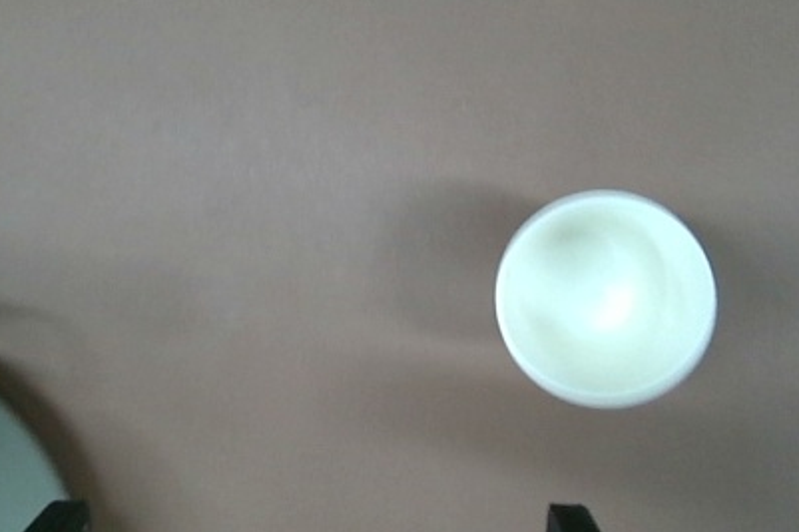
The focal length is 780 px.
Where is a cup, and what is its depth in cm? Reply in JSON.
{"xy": [606, 279], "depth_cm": 35.2}
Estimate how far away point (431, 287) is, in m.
0.371
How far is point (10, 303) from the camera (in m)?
0.402
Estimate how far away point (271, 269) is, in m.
0.381
